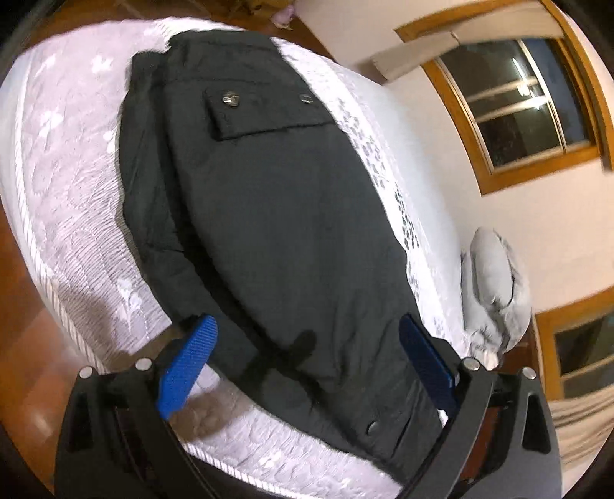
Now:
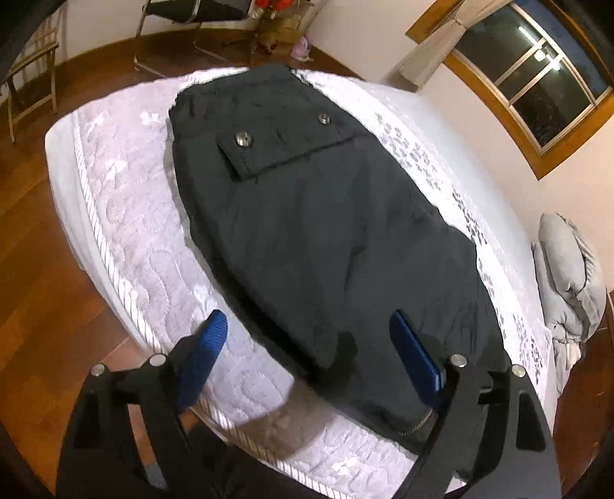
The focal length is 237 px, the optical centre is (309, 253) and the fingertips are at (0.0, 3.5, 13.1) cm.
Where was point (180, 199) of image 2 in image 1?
[113, 168]
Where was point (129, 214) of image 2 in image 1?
[55, 184]
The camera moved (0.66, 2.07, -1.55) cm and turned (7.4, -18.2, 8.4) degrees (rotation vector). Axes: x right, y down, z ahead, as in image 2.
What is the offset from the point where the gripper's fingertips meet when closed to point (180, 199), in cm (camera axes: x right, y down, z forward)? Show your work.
Same point in image 1: (113, 168)
Lens distortion: too large to triangulate
Depth by eye ≈ 16.1 cm
Right of the camera ≈ -10.0 cm
Down from the camera ≈ -4.1 cm
From the fingertips = (right, down, depth) - fingertips = (-10.0, -4.1, 16.1) - (0.0, 3.5, 13.1) = (-10.0, -7.6, 3.0) cm
Between the fingers? no
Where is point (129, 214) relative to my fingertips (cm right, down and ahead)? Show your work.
Same point in image 1: (55, 184)
Lens distortion: too large to triangulate
Depth by eye ≈ 14.1 cm
Right of the camera ≈ -13.8 cm
Down from the camera ≈ -2.9 cm
From the fingertips = (right, down, depth) - fingertips = (-13.8, -2.9, 14.1) - (0.0, 3.5, 13.1) = (-13.8, -6.4, 1.0) cm
Between the fingers? no
